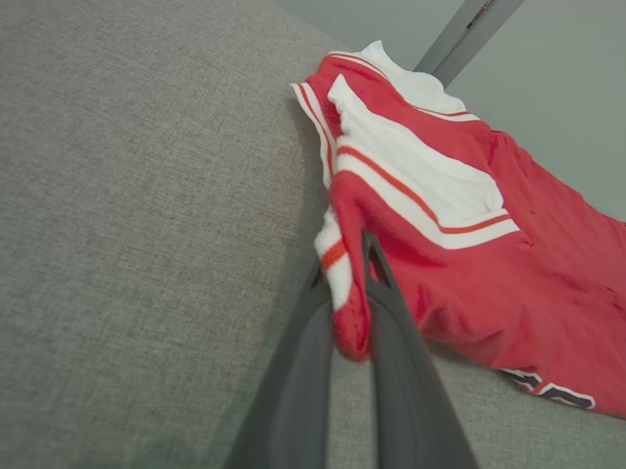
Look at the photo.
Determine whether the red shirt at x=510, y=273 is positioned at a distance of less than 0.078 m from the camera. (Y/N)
N.

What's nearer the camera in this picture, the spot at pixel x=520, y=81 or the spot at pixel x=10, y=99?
Looks like the spot at pixel x=10, y=99.

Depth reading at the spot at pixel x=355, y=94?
It's 0.209 m away.

